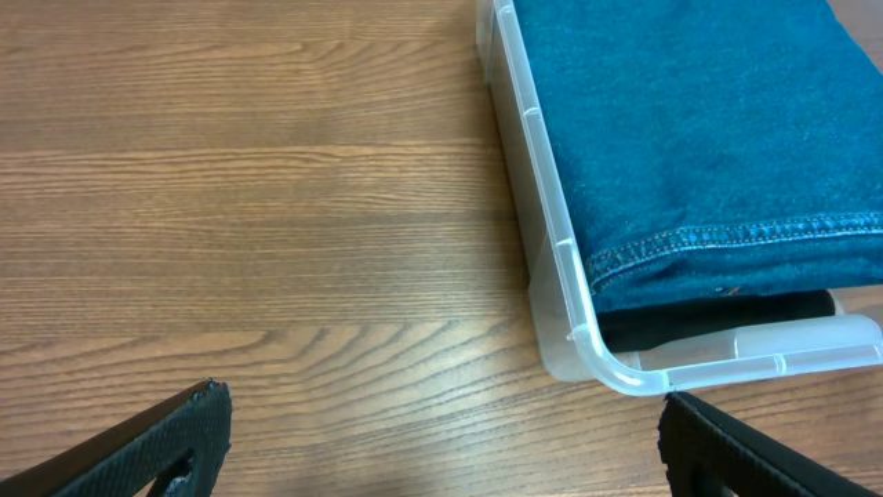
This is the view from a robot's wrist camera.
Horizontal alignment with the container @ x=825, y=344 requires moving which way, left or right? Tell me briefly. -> The container? right.
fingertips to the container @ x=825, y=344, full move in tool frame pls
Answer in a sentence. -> Move the gripper 20.2 centimetres to the right, 7.6 centimetres down and 11.8 centimetres forward.
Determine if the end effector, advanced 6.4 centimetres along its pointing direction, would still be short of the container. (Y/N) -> Y.
